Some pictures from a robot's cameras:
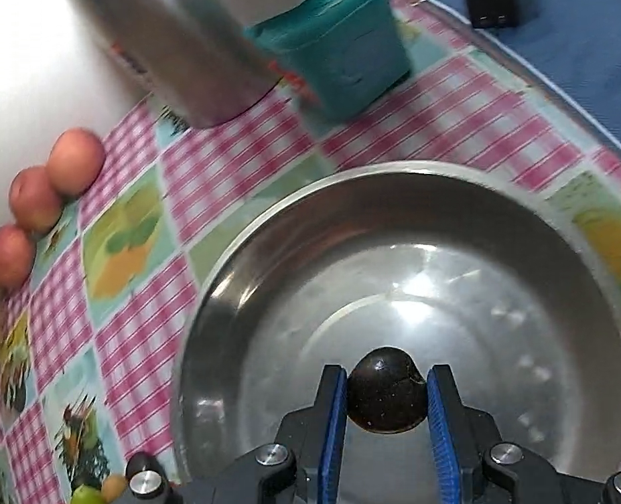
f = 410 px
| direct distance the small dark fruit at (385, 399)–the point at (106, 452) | 11 inches. |
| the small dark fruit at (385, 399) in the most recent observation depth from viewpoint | 5 inches. |
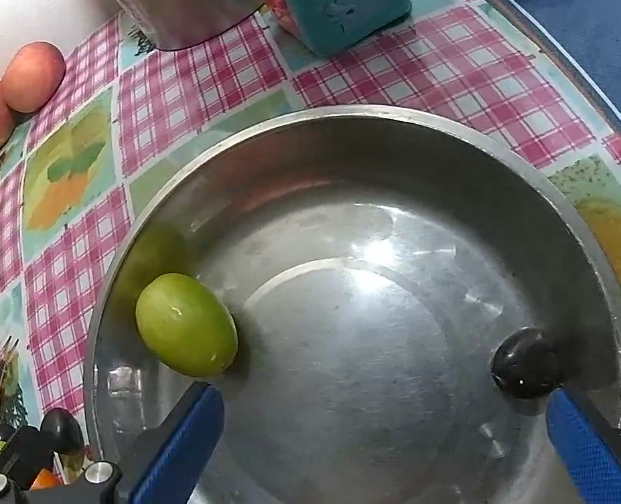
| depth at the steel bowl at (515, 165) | 5 inches. |
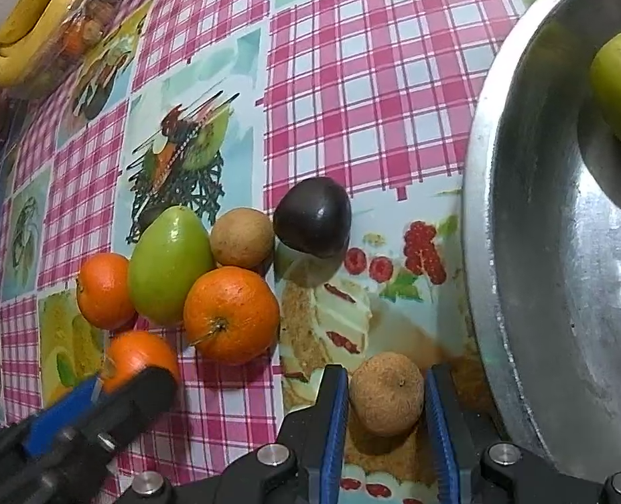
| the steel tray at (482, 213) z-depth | 4 inches. |
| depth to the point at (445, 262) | 5 inches. |
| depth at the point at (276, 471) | 3 inches. |
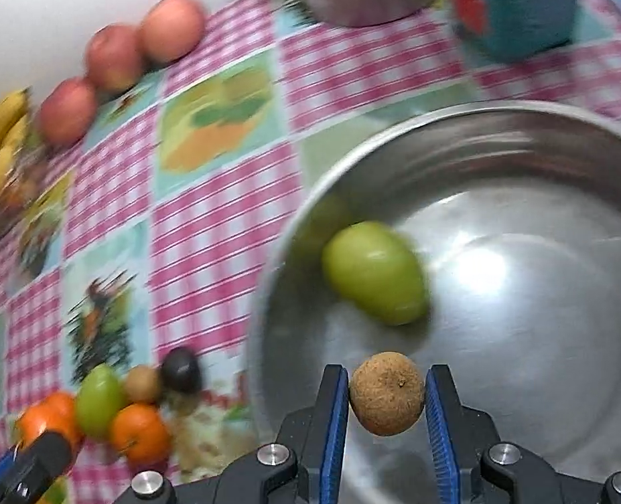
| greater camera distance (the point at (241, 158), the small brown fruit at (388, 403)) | The point at (241, 158). |
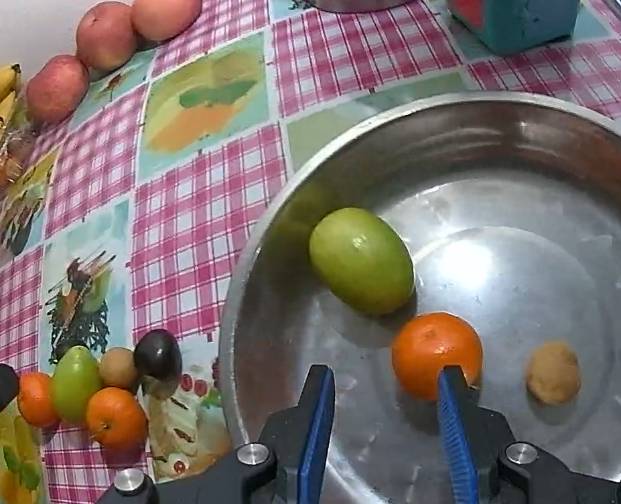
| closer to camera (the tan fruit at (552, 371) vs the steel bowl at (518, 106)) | The tan fruit. |
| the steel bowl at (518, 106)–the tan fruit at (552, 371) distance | 5 inches. |
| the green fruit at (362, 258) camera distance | 7 inches. |
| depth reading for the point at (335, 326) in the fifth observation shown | 8 inches. |
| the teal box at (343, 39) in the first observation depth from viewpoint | 9 inches. |
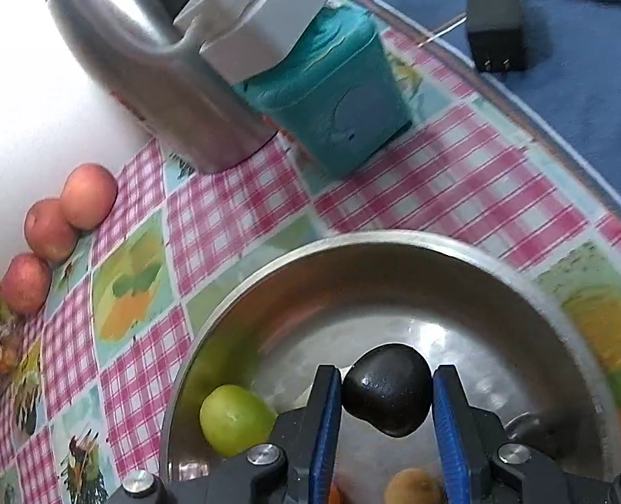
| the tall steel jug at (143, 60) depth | 10 inches. |
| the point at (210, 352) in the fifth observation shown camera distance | 9 inches. |
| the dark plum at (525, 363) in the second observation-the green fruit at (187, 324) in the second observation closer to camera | The dark plum. |
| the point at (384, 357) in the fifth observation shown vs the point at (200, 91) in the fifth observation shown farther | The point at (200, 91) in the fifth observation shown. |
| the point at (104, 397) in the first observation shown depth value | 12 inches. |
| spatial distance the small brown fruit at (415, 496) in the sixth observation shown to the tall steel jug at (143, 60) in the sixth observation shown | 12 inches. |
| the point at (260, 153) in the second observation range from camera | 7 inches. |
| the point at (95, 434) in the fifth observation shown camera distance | 8 inches. |
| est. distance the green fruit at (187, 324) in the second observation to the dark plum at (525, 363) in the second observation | 5 inches. |
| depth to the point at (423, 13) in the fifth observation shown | 10 inches. |
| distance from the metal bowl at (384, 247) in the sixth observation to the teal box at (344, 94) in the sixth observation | 4 inches. |
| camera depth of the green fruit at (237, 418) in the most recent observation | 8 inches. |
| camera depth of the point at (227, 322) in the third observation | 6 inches. |
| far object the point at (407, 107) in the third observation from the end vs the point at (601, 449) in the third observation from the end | The point at (407, 107) in the third observation from the end. |
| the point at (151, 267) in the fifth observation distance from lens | 10 inches. |
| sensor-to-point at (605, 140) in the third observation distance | 4 inches. |
